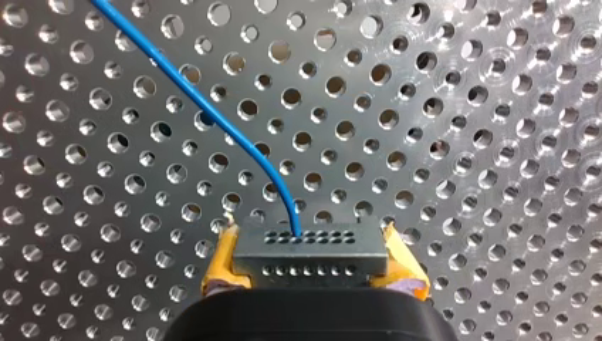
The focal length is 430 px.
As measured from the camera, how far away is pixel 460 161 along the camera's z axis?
0.666 ft

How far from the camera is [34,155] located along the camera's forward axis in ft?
0.635

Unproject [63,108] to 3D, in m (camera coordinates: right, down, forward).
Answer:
(-0.105, -0.032, 0.188)

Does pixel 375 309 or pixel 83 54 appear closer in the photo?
pixel 375 309

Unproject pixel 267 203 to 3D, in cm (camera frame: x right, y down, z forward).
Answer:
(-1.7, 1.0, 20.4)

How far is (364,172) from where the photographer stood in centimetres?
20.1

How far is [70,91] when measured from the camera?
18.5 centimetres

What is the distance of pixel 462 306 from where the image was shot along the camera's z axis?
0.226m

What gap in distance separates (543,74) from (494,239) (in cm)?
8.1

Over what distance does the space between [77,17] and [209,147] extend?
0.243 ft

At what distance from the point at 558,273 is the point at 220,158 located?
0.182m

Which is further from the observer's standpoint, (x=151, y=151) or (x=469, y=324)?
(x=469, y=324)

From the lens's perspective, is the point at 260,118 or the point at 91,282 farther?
the point at 91,282

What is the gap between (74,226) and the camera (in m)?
0.204

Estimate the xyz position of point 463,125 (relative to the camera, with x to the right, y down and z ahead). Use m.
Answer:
(0.074, -0.026, 0.197)

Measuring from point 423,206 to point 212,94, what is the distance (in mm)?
112

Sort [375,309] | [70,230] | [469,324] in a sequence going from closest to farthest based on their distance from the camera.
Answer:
[375,309] < [70,230] < [469,324]

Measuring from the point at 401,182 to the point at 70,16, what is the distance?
0.524ft

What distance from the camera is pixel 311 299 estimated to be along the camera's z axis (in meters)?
0.086

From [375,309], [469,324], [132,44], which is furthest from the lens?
[469,324]

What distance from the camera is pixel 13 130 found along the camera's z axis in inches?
7.45

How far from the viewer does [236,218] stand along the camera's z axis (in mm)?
206

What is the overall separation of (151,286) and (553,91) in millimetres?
212
